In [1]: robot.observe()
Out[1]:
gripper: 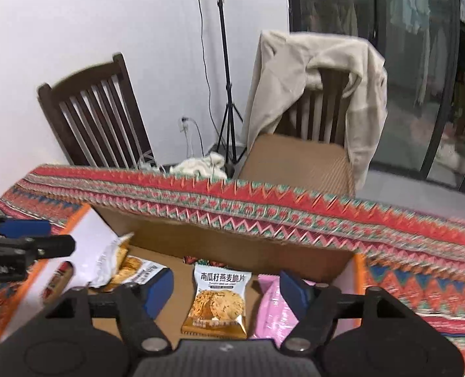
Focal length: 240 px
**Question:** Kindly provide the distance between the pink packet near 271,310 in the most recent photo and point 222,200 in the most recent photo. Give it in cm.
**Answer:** About 19.8 cm apart.

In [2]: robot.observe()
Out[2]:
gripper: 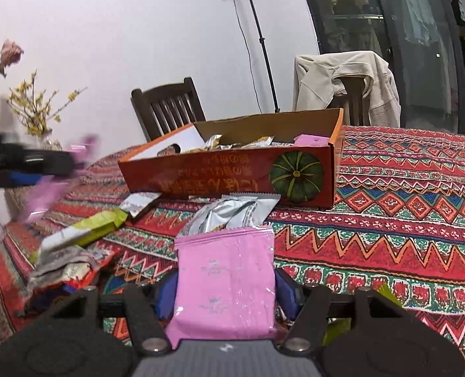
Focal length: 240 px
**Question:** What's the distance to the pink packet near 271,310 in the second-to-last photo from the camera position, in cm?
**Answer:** Maybe 20.4 cm.

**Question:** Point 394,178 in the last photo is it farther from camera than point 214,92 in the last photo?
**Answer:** no

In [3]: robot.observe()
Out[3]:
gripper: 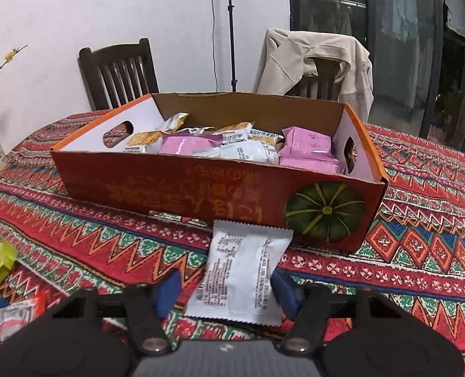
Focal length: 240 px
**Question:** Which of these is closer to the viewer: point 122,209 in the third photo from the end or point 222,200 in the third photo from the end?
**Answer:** It looks like point 122,209 in the third photo from the end is nearer.

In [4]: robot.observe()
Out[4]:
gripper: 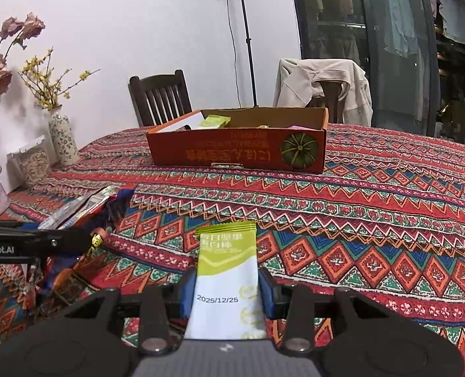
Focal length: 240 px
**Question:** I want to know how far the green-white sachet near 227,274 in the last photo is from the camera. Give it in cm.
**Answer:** Maybe 12.8 cm.

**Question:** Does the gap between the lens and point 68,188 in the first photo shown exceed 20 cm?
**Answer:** yes

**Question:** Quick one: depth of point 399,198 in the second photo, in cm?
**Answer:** It's roughly 22.6 cm from the lens.

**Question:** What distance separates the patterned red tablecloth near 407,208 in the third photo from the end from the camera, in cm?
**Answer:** That's 20.5 cm.

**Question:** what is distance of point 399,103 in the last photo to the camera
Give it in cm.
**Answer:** Somewhere near 184.3 cm.

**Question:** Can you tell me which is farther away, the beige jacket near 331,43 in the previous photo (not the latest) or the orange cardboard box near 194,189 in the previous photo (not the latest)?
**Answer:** The beige jacket is the farther one.

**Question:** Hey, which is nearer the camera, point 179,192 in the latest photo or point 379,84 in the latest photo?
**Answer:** Should be point 179,192 in the latest photo.

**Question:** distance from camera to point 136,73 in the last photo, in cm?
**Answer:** About 98.1 cm from the camera.

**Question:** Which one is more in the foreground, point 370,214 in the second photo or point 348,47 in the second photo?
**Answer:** Point 370,214 in the second photo, I think.

